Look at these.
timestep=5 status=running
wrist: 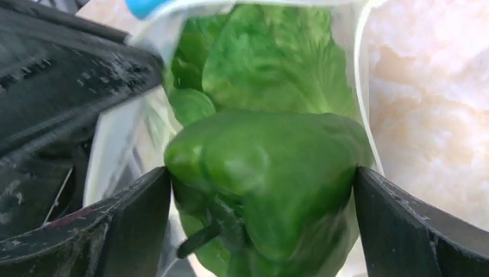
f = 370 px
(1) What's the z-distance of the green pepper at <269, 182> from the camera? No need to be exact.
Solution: About 5 inches
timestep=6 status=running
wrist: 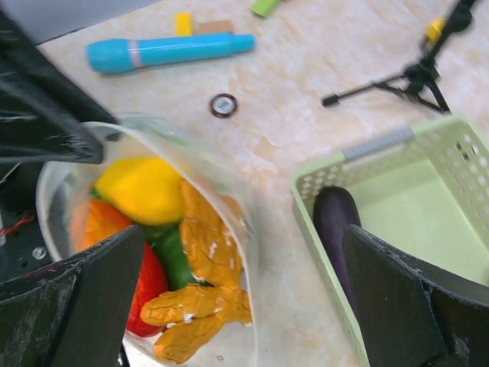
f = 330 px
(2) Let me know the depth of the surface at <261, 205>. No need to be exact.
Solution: About 16 inches
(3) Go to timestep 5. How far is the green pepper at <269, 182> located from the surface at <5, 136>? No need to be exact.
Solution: About 4 inches
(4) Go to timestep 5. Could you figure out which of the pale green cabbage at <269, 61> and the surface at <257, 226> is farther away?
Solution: The pale green cabbage at <269, 61>
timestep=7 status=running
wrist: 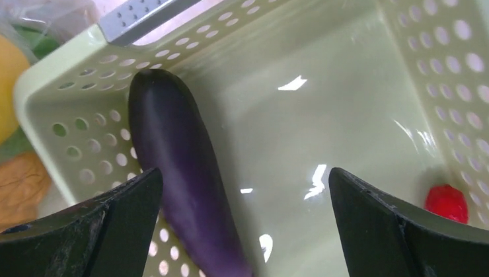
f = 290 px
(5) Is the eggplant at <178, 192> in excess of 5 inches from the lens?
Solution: Yes
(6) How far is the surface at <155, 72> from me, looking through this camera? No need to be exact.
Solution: About 7 inches
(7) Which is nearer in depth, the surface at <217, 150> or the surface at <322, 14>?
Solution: The surface at <322, 14>
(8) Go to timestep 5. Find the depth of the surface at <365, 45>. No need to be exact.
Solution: About 12 inches
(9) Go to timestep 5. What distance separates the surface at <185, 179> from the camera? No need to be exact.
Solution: About 5 inches
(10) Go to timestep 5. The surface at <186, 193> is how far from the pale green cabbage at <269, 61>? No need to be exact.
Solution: About 3 inches
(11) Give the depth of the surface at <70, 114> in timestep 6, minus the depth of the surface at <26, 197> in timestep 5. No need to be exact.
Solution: -4 inches
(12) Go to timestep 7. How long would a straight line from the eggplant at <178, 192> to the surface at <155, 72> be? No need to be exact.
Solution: About 3 inches
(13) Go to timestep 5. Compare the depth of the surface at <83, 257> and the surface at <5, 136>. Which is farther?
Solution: The surface at <5, 136>
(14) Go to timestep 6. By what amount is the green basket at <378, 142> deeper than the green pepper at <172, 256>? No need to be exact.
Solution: About 3 inches
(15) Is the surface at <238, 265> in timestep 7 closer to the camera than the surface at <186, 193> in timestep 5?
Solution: No
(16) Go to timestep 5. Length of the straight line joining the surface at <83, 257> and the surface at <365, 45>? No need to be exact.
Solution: About 11 inches
